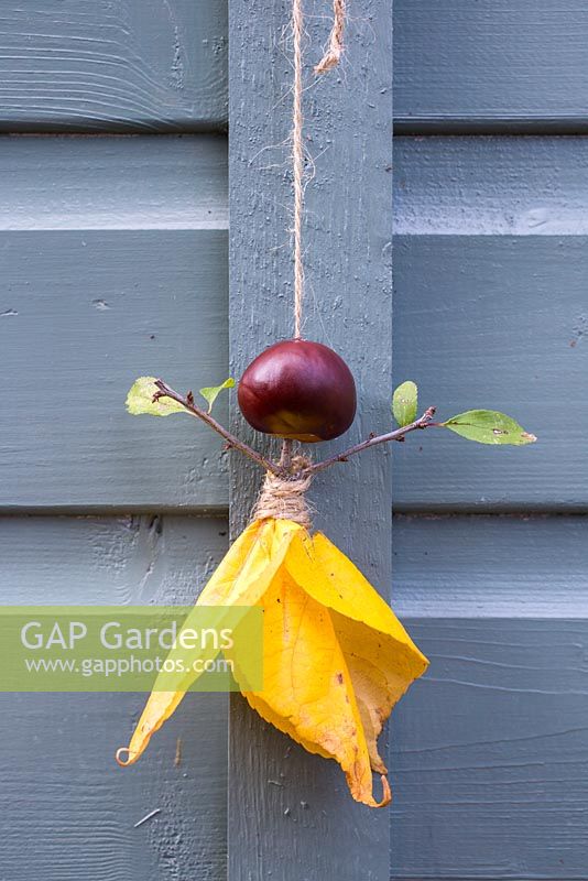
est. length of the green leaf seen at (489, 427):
0.027 meters
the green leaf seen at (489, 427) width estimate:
0.009 meters
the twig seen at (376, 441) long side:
0.040 meters
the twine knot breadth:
0.015 meters
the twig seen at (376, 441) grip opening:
0.002 meters
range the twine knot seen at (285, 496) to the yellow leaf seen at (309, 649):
0.043 meters
